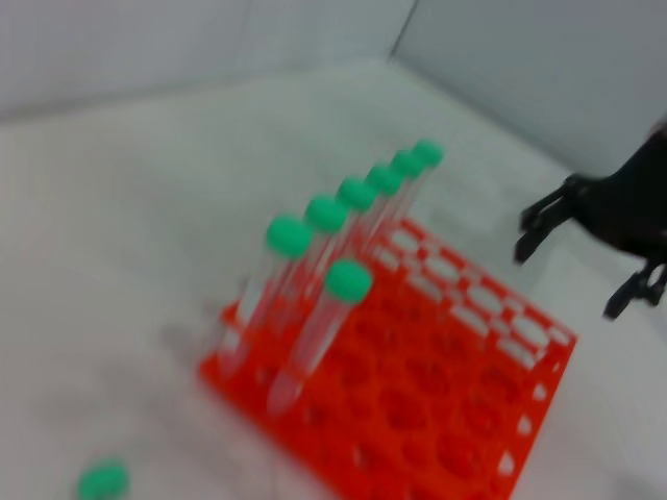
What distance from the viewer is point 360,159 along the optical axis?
0.646 metres

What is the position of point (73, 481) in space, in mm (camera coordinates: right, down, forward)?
(-113, 103, 288)

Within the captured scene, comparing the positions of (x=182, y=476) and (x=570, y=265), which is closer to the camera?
(x=182, y=476)

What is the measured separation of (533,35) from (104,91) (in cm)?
57.4

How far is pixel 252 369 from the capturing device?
354mm

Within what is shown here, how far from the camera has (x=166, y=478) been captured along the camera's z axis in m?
0.307

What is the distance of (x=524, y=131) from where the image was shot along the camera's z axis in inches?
35.28

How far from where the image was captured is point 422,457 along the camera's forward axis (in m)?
0.318

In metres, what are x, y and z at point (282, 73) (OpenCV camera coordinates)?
(-0.050, -0.207, 0.734)

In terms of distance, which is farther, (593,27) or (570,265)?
(593,27)

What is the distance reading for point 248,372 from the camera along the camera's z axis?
35.4cm

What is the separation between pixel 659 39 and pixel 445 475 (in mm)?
683

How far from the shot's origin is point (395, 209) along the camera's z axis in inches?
17.12

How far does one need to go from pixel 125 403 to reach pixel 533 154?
2.257 ft

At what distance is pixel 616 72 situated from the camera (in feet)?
2.668

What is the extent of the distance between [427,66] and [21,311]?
73.0 cm

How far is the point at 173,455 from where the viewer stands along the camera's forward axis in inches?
12.49

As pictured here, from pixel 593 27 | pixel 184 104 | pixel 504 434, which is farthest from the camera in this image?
pixel 593 27

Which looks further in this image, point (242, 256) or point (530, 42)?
point (530, 42)

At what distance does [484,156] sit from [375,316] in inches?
18.24

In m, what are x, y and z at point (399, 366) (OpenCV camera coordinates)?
(0.041, 0.064, 0.357)

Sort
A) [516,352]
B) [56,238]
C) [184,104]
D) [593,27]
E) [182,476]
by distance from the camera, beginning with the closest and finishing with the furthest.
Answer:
[182,476] → [56,238] → [516,352] → [184,104] → [593,27]

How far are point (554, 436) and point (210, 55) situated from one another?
44.8 cm
